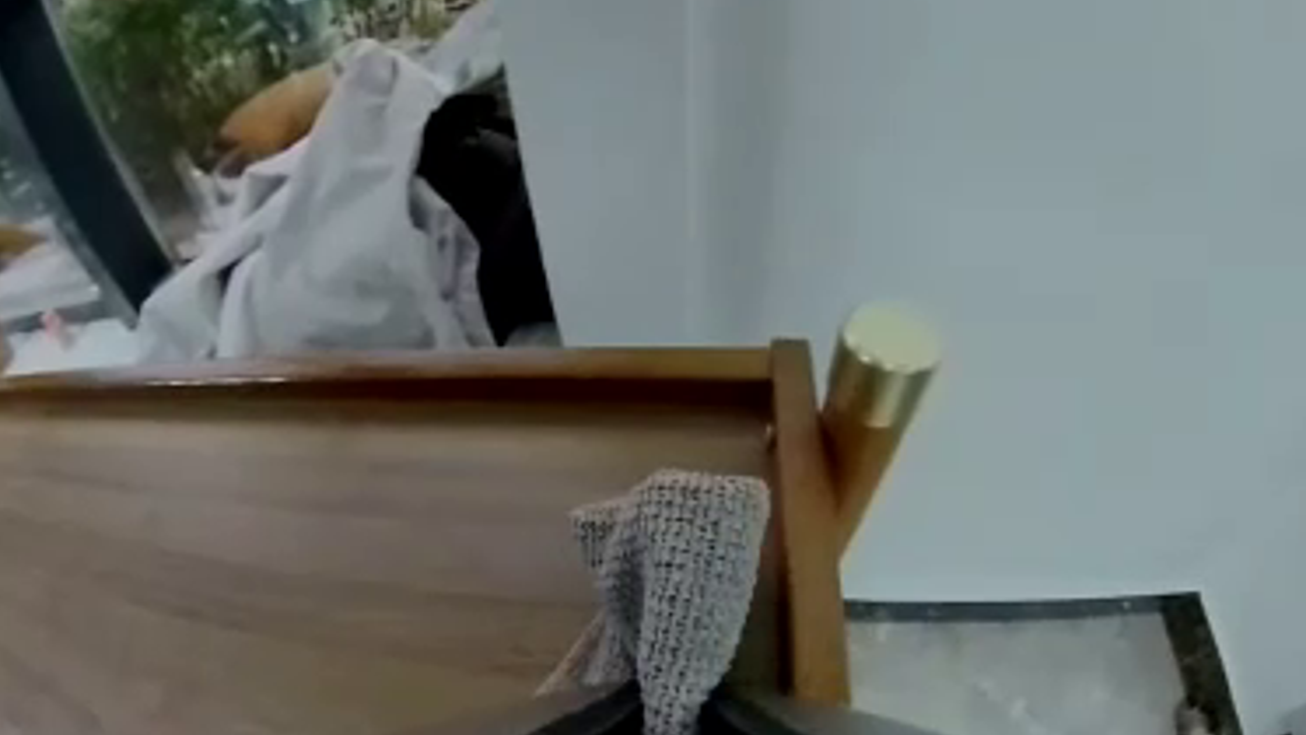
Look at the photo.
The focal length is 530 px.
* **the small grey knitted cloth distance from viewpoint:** 0.097 m.
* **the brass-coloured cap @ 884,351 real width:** 0.022 m.
